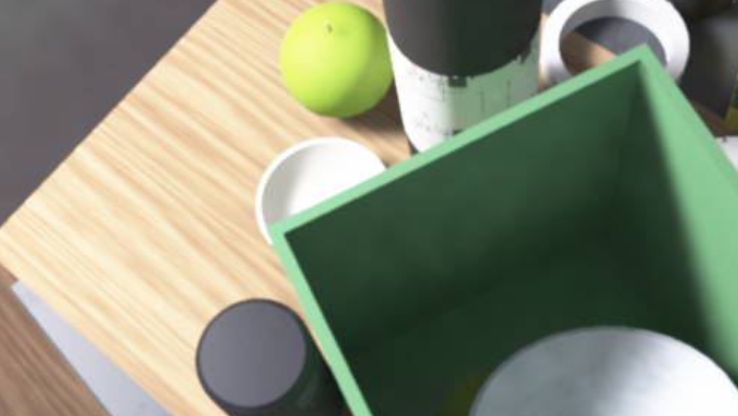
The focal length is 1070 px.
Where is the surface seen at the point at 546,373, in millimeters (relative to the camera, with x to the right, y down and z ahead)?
(98, 91, 591)

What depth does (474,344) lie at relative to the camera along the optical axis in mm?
684

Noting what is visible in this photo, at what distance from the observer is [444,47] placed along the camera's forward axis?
0.56 m

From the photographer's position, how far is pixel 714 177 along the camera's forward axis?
1.607 ft

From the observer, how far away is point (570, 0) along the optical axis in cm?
75.5

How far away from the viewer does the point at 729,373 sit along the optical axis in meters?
0.59

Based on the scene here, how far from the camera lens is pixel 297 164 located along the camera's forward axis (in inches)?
29.03

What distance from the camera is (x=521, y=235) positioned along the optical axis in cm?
63.7

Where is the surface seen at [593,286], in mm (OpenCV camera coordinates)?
(144, 50, 691)

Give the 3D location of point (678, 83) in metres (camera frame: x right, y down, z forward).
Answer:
(0.212, -0.085, 0.740)

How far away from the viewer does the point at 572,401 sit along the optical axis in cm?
58.8

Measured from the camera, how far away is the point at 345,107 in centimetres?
72.3
